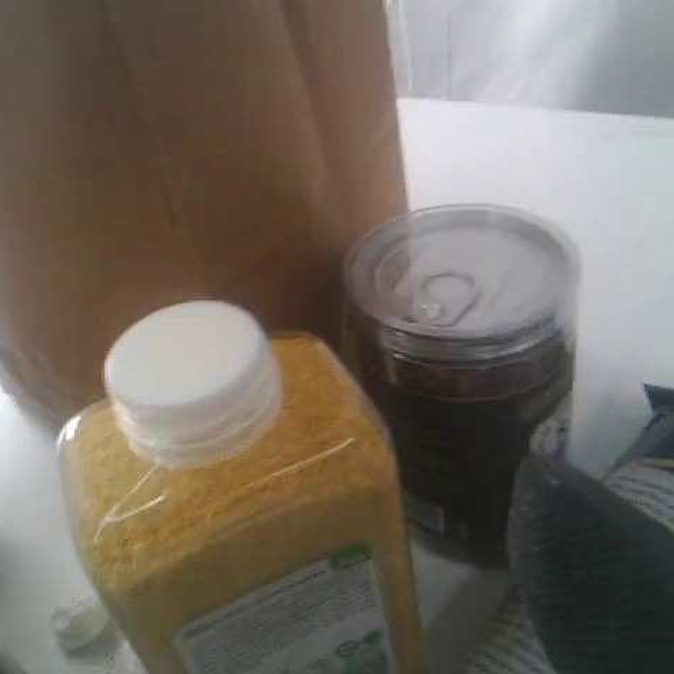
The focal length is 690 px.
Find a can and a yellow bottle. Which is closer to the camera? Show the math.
Can: at (464, 291), depth ≈ 22.6 cm
Yellow bottle: at (232, 483), depth ≈ 16.5 cm
Compare the depths: 16.5 < 22.6
Closer to the camera: yellow bottle
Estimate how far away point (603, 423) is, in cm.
31.7
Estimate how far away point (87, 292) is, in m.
0.248
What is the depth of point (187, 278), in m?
0.225
